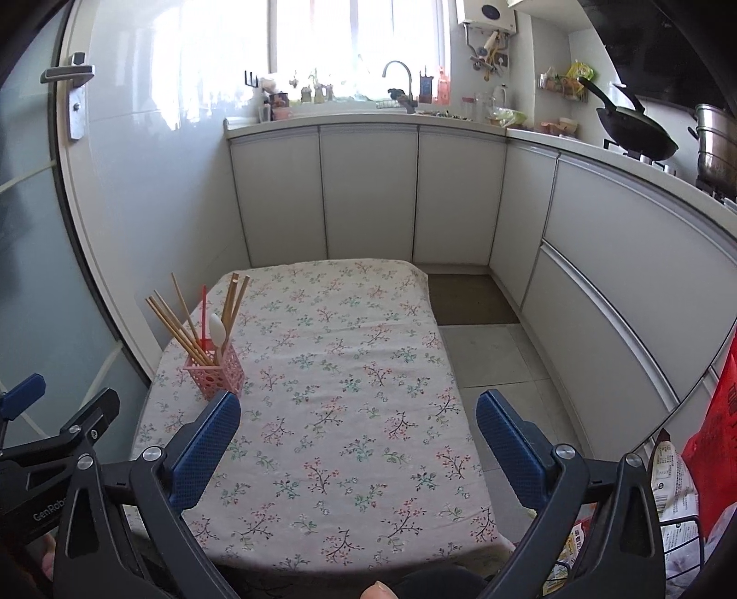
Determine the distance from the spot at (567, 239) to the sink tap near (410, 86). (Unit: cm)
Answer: 113.3 centimetres
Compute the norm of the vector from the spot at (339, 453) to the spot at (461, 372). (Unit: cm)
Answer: 64.7 centimetres
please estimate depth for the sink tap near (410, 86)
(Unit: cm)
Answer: 113.3 centimetres
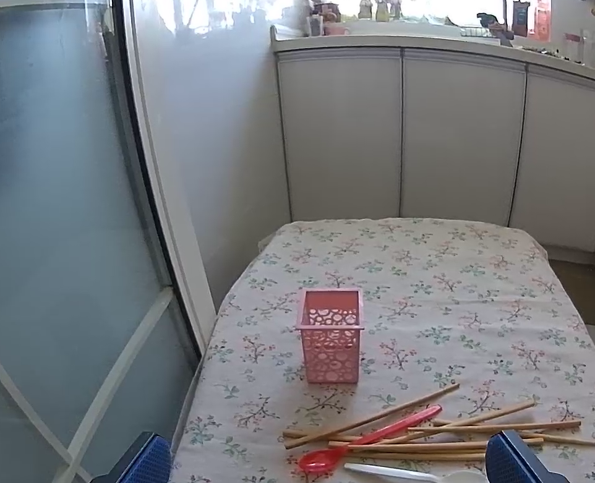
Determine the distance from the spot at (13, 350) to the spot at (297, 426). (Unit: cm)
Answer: 32.6 centimetres
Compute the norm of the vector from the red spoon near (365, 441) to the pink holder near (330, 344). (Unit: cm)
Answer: 12.1 centimetres
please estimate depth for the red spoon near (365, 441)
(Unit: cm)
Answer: 37.8 centimetres
